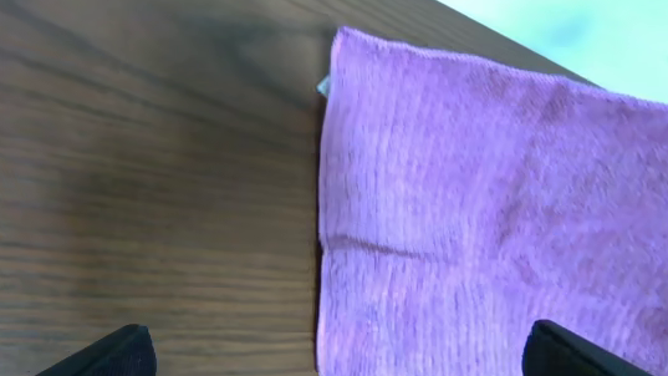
(1) Which is at a greater distance from the camera, the spot at (141,248) or the spot at (413,305)? Answer in a sentence.
Solution: The spot at (413,305) is further away.
(2) Need to know how much deeper the spot at (659,1) is than the spot at (487,247). Tell me briefly.
Solution: Estimated 108mm.
(3) What depth would a depth sensor at the camera report for the spot at (315,45)? Tell me briefly.
Solution: 260mm.
(4) Going by depth from the camera, is the spot at (305,3) the nearer one relative to the spot at (212,95)? Answer yes or no.
Solution: No
(5) Not the pixel distance, the real one: how far is the spot at (487,247) from the spot at (305,3)? Tell me briefly.
Solution: About 209mm apart.
(6) Taking depth into account, what's the distance between the spot at (212,95) and the spot at (659,1)? Answer in a sentence.
Solution: That's roughly 445mm.
(7) Kindly provide the distance between the spot at (413,305) and the spot at (315,45). Tell me briefly.
Solution: Roughly 176mm.
